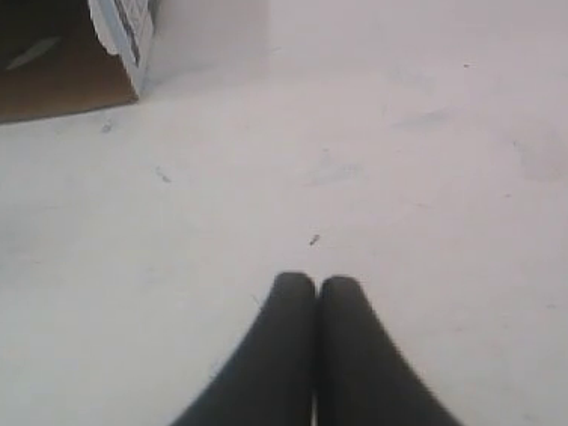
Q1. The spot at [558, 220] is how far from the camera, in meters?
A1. 0.339 m

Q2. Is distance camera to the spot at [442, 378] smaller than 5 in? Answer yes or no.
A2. no

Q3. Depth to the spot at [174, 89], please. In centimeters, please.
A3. 48.0 cm

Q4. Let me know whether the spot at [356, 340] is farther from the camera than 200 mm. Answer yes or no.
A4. no

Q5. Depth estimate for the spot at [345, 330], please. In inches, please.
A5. 3.9 in

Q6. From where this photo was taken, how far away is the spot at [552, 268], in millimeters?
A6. 320 mm

